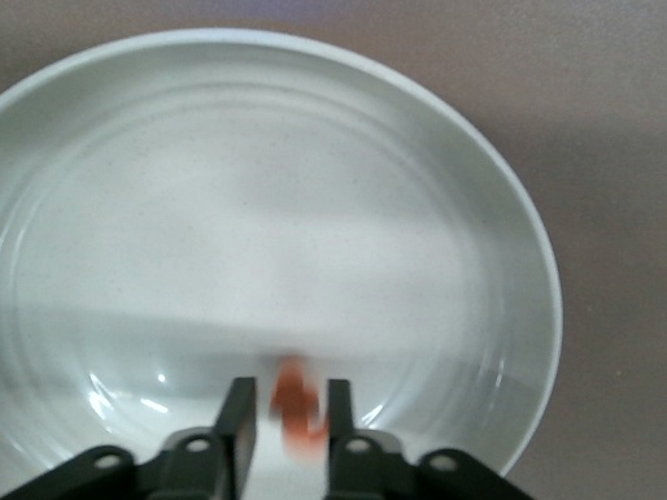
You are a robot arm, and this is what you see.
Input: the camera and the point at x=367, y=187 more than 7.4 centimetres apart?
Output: Yes
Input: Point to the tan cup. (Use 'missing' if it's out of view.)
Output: missing
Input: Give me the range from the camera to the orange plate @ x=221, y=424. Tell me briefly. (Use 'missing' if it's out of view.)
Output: missing
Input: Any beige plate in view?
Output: Yes
